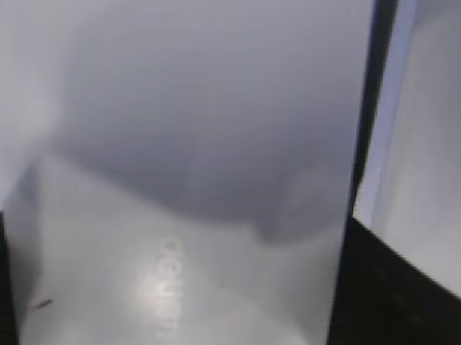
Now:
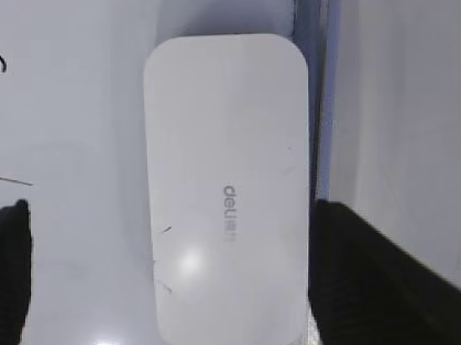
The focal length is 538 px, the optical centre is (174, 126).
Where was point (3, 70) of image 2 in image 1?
out of view
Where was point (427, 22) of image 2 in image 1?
out of view
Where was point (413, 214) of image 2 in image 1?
out of view
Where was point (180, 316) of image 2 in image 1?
out of view
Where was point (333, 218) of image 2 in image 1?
on the gripper
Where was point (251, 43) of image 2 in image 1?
out of view
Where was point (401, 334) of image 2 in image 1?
on the gripper
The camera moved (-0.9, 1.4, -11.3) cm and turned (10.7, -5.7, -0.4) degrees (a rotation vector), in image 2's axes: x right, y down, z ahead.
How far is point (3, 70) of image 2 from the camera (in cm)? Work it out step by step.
In image 1: out of view, so can't triangulate
Depth ≈ 22.5 cm
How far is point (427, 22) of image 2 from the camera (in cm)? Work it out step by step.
In image 1: out of view, so can't triangulate
Depth ≈ 22.8 cm
